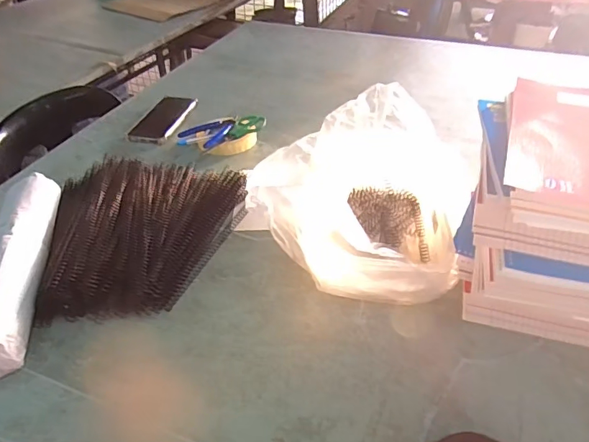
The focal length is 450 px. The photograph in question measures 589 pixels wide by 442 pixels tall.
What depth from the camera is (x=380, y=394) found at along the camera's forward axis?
1.487 feet

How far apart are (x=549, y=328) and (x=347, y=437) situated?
243 millimetres

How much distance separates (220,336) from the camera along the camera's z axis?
0.51 metres

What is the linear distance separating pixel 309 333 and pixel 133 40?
5.561 ft

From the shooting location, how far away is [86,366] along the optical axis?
495 mm

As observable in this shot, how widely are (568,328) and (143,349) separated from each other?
0.45m

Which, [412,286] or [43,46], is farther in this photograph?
[43,46]

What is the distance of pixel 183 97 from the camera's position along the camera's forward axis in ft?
3.25

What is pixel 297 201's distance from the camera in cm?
55.4

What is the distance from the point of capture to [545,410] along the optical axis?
0.43 meters

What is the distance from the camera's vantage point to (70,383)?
0.48 meters

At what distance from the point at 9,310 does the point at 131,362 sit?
137 mm

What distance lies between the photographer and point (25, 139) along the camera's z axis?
108.5 centimetres

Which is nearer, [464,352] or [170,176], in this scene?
[464,352]

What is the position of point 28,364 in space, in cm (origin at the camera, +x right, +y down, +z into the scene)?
(-29.0, 15.7, 49.2)

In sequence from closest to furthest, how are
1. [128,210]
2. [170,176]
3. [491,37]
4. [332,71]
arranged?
[128,210] < [170,176] < [332,71] < [491,37]

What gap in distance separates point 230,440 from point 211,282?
0.660ft

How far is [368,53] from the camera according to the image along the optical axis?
1187 millimetres

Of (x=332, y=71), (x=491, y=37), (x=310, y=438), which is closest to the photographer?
(x=310, y=438)

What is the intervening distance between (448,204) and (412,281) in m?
0.21

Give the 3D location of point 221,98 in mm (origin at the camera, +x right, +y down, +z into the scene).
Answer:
(-162, -272, 1000)

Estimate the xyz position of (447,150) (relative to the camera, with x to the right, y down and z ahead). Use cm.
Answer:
(22.4, -10.4, 66.4)

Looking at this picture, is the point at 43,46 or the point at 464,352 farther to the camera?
the point at 43,46
